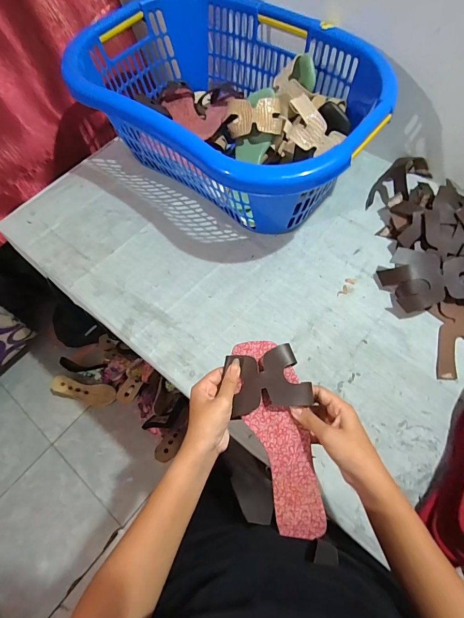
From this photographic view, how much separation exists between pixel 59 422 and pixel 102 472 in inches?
10.93

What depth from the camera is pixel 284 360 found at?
1.323 feet

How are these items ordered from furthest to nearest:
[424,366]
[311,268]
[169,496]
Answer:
[311,268] → [424,366] → [169,496]

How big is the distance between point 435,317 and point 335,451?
1.218ft

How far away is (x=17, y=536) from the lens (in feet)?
3.74

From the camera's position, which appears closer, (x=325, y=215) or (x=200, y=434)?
(x=200, y=434)

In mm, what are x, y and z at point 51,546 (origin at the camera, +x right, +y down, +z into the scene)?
(-596, 786, 1129)

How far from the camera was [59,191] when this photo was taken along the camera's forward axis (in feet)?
2.56

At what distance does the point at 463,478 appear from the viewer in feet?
1.42

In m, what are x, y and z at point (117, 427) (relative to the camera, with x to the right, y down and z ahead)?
(-0.431, 0.447, 1.279)

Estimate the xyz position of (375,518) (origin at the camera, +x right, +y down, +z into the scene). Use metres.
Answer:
(0.146, 0.213, 0.339)

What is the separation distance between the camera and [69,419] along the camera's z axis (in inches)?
51.61

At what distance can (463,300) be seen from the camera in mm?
591

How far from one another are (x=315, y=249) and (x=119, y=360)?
0.80 metres

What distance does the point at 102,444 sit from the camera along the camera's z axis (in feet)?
4.03

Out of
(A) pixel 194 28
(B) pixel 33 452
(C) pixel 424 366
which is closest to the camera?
(C) pixel 424 366

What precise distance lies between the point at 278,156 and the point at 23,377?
52.31 inches

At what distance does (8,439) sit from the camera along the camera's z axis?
4.178 feet

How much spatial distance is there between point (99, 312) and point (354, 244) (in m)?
0.52

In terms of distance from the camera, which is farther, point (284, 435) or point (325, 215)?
point (325, 215)

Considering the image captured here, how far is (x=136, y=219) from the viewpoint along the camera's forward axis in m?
0.73

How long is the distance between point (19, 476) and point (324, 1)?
1.63 metres
